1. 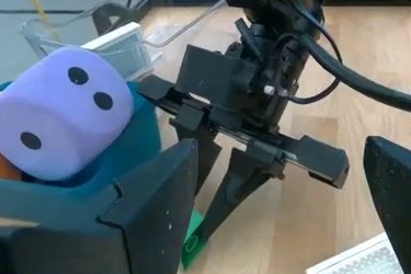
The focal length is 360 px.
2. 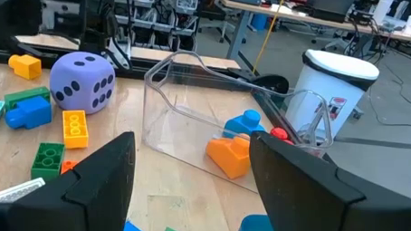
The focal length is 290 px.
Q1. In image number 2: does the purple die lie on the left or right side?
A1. left

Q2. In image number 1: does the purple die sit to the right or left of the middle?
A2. left

